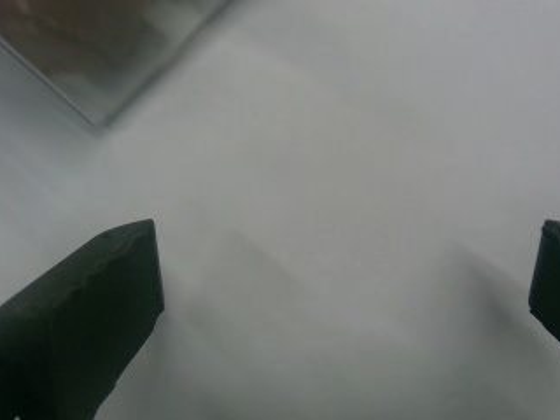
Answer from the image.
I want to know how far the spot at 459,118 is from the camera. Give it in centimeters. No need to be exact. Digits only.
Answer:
12
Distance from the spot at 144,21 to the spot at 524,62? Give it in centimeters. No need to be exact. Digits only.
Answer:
13
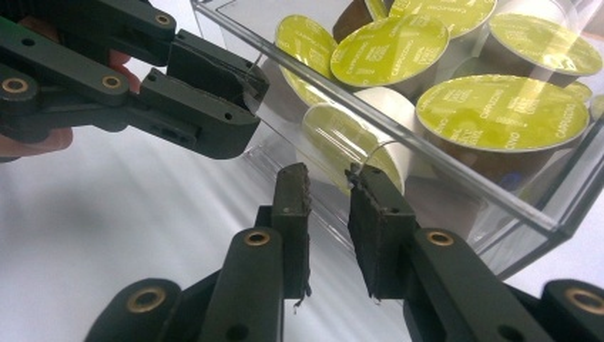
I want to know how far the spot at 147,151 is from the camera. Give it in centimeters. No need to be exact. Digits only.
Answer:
23
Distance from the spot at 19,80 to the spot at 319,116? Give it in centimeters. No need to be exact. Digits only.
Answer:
9
